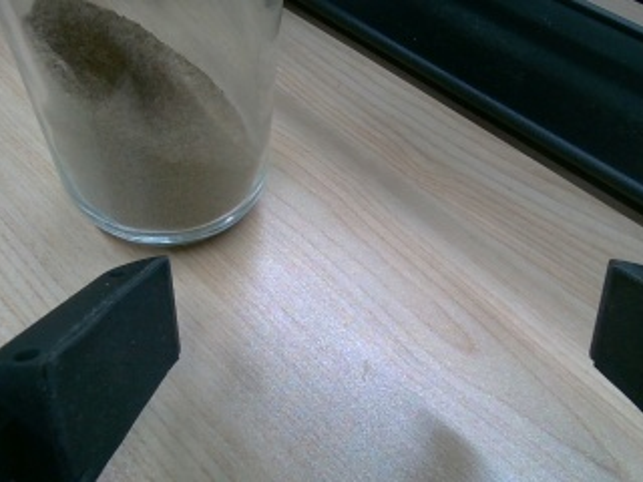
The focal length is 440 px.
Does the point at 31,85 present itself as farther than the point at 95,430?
Yes

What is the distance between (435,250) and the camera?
152mm

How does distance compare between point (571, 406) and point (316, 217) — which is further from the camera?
point (316, 217)

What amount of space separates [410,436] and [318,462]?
0.025 metres

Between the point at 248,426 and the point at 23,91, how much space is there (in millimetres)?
153

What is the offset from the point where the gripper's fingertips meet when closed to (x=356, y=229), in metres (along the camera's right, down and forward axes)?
(-0.002, -0.010, 0.041)

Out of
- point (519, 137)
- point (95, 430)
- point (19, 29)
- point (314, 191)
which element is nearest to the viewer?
point (95, 430)

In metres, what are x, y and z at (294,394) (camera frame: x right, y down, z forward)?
(-0.007, 0.040, 0.113)

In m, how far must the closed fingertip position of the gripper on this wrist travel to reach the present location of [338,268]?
0.031

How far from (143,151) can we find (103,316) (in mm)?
50

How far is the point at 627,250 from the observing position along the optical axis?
0.557 ft

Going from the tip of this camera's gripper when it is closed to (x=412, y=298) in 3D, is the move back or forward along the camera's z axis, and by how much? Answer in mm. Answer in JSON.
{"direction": "forward", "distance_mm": 26}

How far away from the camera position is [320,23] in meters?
0.246

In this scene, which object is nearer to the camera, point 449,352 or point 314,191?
point 449,352

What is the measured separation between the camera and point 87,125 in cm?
10.0

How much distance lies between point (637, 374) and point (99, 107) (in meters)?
0.119

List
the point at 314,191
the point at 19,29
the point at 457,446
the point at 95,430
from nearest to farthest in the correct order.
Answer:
the point at 95,430, the point at 19,29, the point at 457,446, the point at 314,191

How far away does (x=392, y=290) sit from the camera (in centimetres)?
13.9

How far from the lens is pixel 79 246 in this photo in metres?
0.131

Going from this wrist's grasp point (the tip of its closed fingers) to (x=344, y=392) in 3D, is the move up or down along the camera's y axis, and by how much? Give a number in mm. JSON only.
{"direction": "down", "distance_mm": 34}

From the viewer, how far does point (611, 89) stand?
24.0 cm

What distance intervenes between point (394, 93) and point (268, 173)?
90 millimetres

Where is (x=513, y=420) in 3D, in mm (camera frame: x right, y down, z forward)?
(53, 50, 118)

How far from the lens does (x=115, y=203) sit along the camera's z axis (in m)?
0.118

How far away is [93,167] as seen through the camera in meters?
0.109

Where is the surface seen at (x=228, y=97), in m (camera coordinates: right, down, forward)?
(-0.022, -0.035, 0.106)

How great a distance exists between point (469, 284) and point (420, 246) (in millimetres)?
21
